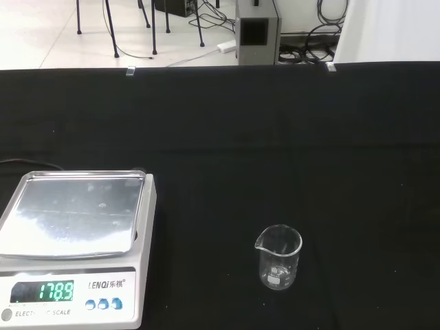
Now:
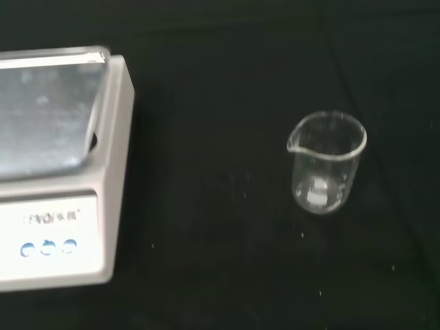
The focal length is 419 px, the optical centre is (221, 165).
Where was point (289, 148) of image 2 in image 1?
[256, 247]
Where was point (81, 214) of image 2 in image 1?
[125, 283]
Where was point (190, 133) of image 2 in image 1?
[193, 227]
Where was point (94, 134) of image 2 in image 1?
[136, 231]
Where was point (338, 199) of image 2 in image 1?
[287, 281]
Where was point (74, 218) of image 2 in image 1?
[121, 286]
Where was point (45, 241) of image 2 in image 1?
[102, 299]
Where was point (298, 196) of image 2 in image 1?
[263, 277]
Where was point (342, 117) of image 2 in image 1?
[288, 228]
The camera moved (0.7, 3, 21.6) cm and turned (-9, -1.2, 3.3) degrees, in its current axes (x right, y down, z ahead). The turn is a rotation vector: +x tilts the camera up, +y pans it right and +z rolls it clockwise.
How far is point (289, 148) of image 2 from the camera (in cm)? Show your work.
Same point in image 1: (256, 247)
Lens distortion: small
Corrected for the turn = (256, 247) rotated by (9, 1.2, -3.3) degrees = (267, 178)
Shift in y = 178 - 148 = 30 px
Pixels from centre = 178 - 165 = 13 px
Depth = (focal length × move down - pixels from centre × move ahead) / shift = (419 × 3 - 13 × 21.6) / 30 = (1257 - 280.8) / 30 = 976.2 / 30 = 32.5 cm
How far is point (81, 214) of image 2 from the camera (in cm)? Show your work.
Same point in image 1: (125, 283)
Lens distortion: small
Corrected for the turn = (125, 283) rotated by (9, 1.2, -3.3) degrees = (142, 219)
Shift in x = 142 - 81 = 61 px
Pixels from centre = 142 - 221 = -79 px
Depth = (focal length × move right - pixels from centre × move ahead) / shift = (419 × 0.7 - (-79) × 21.6) / 61 = (293.3 - (-1706.4)) / 61 = 1999.7 / 61 = 32.8 cm
